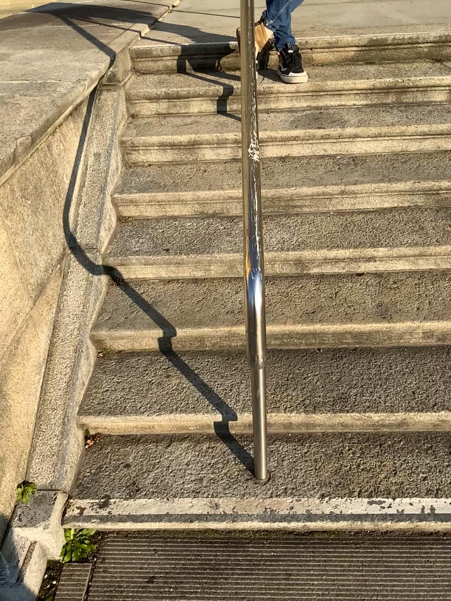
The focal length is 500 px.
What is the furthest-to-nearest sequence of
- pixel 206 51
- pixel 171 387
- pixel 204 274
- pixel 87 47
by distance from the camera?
pixel 206 51
pixel 87 47
pixel 204 274
pixel 171 387

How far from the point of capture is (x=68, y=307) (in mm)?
1867

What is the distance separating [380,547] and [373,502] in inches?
5.8

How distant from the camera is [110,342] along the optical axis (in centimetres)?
190

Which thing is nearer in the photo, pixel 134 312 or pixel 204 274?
pixel 134 312

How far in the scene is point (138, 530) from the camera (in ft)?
5.34

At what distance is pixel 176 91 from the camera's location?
2.56 meters

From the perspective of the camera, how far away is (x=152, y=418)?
1.71 meters

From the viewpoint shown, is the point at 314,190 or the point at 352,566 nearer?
the point at 352,566

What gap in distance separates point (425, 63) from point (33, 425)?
2.55 meters

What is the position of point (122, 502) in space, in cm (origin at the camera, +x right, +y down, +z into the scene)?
(-32, 65, 156)

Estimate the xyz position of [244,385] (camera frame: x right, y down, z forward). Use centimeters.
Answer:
(7, 32, 176)

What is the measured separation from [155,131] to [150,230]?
0.60 metres

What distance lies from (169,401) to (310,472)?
53 centimetres

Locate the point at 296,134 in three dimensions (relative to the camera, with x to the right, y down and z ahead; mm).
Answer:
(344, -771, 2393)

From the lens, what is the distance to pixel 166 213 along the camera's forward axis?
7.31 ft

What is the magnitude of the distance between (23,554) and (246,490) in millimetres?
678

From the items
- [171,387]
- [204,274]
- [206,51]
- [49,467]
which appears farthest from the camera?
[206,51]

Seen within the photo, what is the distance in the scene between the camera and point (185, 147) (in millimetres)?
2414

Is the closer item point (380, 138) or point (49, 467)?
point (49, 467)

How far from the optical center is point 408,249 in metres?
1.99

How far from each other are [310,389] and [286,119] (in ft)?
4.55

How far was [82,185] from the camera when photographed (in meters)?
2.07
